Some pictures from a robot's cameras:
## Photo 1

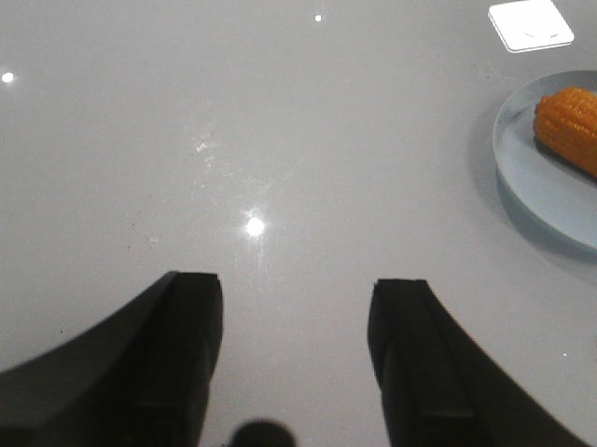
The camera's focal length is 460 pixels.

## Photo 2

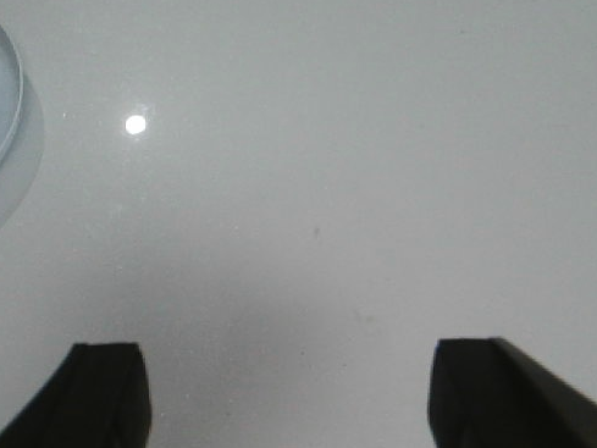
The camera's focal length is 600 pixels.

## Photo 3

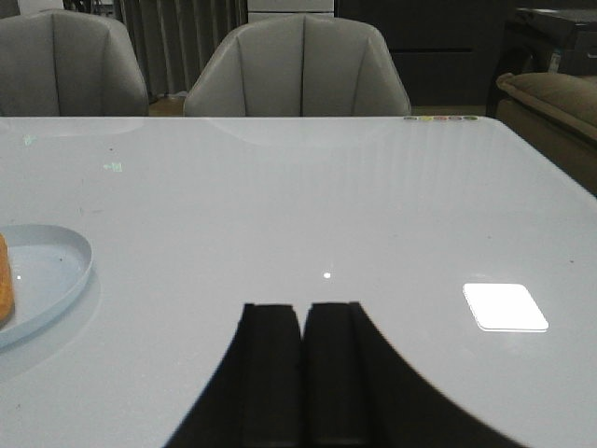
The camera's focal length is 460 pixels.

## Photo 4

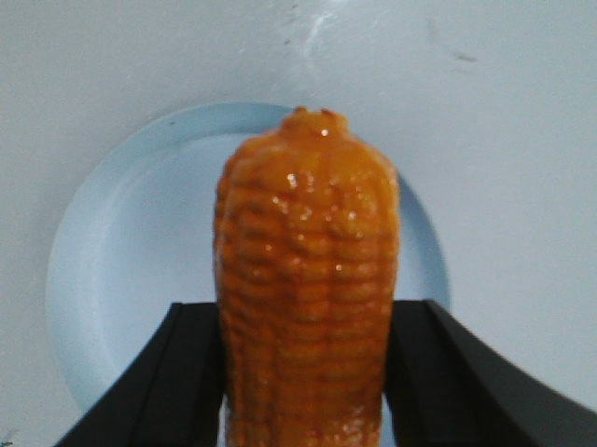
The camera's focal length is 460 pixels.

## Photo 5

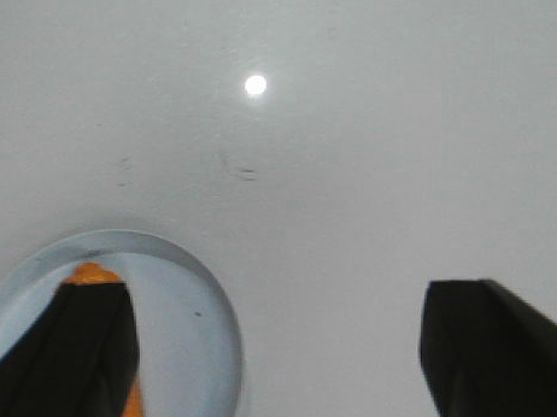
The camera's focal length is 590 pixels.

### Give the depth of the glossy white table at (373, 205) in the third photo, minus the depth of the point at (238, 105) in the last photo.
124 mm.

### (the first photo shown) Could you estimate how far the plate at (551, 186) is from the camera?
375 mm.

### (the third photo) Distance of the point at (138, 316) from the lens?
383 mm.

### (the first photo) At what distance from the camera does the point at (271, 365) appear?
312 mm.

